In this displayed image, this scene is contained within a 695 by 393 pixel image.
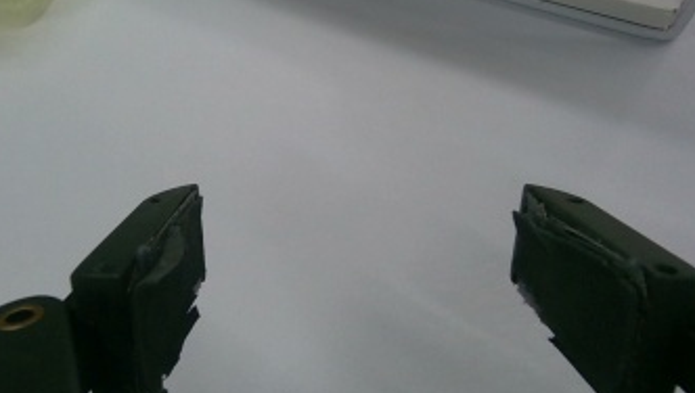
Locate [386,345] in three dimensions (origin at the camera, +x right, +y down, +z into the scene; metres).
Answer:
(0.013, 0.053, 0.162)

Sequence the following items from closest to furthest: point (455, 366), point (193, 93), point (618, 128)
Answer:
point (455, 366)
point (618, 128)
point (193, 93)

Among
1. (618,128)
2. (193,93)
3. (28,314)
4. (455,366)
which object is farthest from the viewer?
(193,93)

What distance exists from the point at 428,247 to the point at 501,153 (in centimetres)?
5.0

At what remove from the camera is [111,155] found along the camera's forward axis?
0.725 ft

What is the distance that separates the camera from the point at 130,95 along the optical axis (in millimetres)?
237

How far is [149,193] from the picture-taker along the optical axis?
207mm

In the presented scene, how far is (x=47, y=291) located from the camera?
19.3 cm

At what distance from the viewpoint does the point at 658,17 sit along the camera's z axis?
0.190 metres

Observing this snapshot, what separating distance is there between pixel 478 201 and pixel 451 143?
2.9 cm

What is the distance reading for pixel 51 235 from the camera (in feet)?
0.674

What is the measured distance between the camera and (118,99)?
9.34 inches

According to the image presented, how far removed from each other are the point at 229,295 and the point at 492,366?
100 millimetres

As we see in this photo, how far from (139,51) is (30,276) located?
0.439 feet

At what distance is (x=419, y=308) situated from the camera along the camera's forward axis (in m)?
0.166

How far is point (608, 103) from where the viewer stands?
0.189 metres

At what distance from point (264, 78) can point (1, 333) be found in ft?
0.605

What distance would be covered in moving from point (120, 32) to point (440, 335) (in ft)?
0.802

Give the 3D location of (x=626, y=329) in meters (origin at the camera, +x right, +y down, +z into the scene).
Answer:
(0.042, 0.020, 0.071)

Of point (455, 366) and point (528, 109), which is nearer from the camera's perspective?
point (455, 366)

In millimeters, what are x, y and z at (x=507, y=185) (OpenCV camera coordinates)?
(62, -5, 181)

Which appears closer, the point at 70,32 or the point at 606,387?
the point at 606,387

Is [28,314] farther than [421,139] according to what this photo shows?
No
